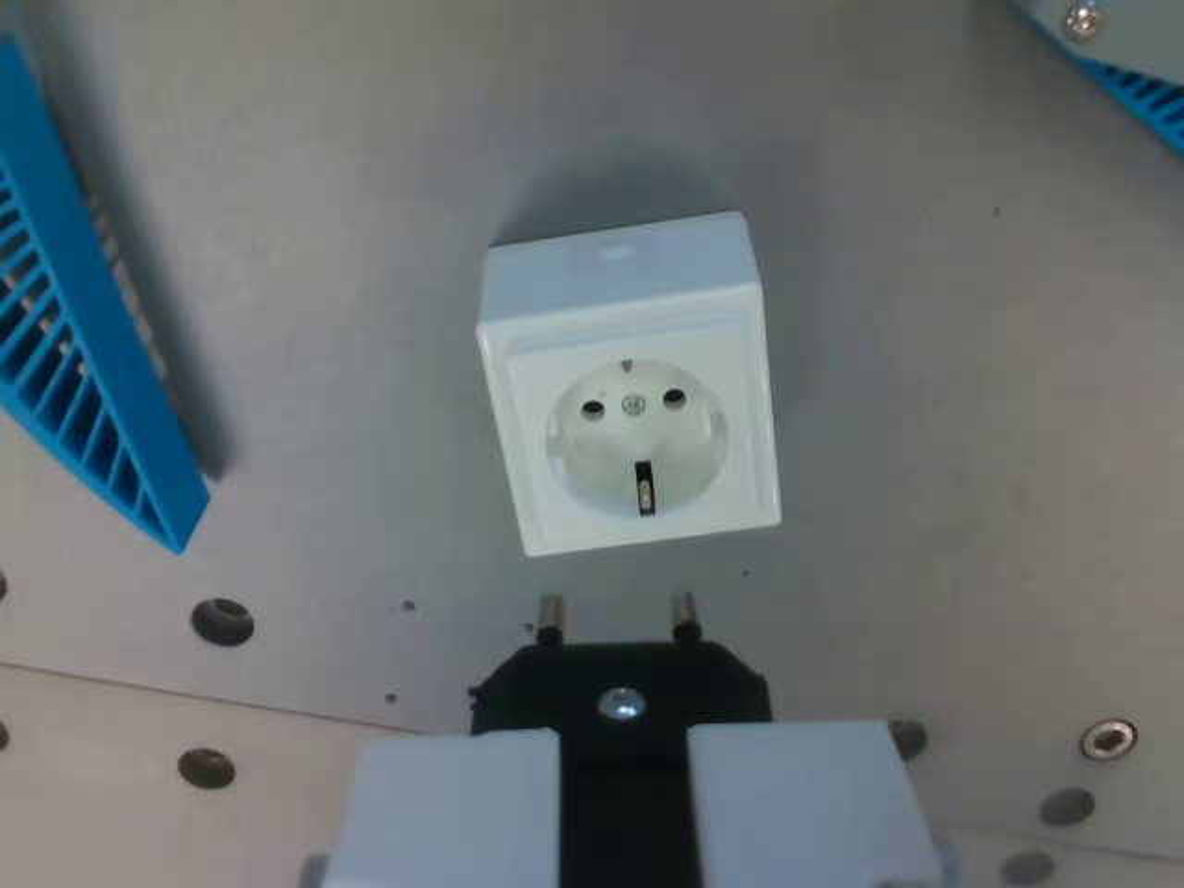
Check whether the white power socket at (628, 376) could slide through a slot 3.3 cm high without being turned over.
nope
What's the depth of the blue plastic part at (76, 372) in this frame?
27.4 cm
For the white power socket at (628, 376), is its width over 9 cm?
nope
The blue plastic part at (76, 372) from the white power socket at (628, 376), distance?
13.5 cm
